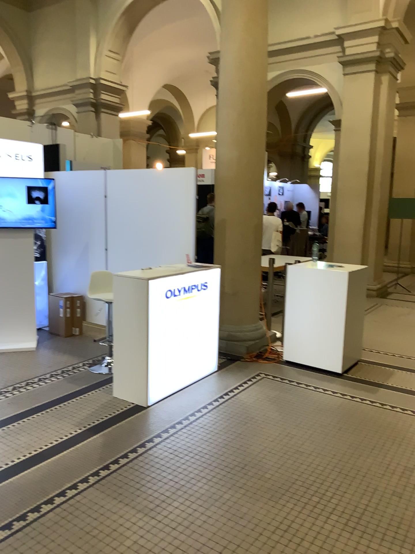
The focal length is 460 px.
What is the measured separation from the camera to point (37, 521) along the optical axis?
88.7 inches

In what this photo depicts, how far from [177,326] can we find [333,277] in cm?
154

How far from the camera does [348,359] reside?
4.44 m

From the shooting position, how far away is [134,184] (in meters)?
4.96

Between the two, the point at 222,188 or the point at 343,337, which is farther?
the point at 222,188

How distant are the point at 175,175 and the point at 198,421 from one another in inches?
96.8

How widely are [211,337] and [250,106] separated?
241cm

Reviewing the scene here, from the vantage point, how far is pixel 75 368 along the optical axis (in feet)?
14.5

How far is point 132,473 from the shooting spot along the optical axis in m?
2.67

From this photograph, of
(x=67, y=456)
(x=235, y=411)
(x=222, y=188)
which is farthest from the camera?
(x=222, y=188)

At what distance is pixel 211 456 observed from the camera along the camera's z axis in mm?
2875

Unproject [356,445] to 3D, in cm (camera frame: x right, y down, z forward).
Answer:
(98, 112, 304)

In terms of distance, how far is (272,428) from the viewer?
3.26 meters

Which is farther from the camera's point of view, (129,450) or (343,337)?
(343,337)

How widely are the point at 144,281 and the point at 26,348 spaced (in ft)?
7.31

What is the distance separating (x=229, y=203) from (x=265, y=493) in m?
3.04

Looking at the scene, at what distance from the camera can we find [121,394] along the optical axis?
3.71 metres

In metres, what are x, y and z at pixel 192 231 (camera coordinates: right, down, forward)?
(-0.16, -0.45, 4.70)

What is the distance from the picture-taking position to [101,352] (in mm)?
4805

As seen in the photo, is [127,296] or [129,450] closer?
[129,450]

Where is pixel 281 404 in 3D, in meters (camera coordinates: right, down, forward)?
(0.58, 1.03, 3.67)

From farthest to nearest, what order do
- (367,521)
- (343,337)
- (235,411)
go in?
(343,337) > (235,411) > (367,521)

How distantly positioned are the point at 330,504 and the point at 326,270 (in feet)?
7.62
